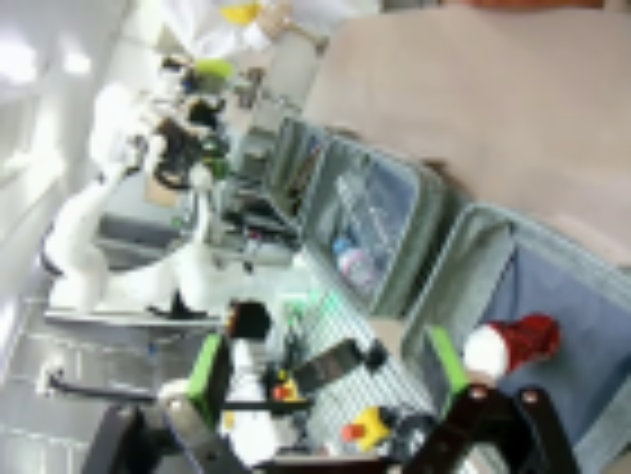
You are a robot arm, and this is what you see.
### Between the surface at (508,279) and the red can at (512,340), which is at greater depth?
The surface at (508,279).

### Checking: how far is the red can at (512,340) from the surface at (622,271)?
About 11.4 centimetres.

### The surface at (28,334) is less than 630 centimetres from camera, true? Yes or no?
Yes.

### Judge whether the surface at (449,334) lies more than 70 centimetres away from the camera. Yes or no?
No.

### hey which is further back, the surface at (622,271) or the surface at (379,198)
The surface at (379,198).

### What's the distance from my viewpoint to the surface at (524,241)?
About 36.5 centimetres.

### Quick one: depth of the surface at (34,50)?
About 201.7 centimetres.

